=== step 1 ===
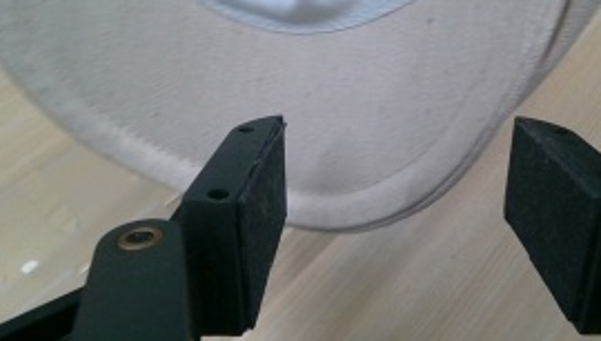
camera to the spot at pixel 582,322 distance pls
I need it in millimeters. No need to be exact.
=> 78 millimeters
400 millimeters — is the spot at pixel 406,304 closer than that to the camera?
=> yes
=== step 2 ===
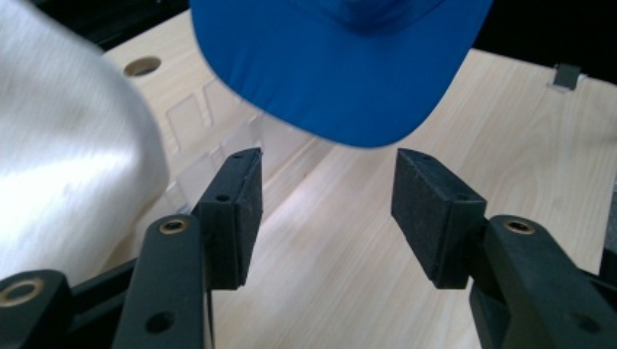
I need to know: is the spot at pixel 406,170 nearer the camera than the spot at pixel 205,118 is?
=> yes
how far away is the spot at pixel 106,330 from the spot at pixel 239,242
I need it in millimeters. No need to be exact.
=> 32 millimeters
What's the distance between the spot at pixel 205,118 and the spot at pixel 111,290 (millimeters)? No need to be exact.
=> 231 millimeters
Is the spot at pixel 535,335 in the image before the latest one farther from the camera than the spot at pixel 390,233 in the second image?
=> no
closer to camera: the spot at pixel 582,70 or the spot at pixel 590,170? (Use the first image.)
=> the spot at pixel 590,170
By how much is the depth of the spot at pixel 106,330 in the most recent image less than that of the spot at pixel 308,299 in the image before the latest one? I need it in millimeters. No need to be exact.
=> 171 millimeters
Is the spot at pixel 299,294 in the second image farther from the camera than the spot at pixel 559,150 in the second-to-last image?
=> yes
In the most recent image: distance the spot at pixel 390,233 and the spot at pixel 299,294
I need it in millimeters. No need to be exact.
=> 84 millimeters
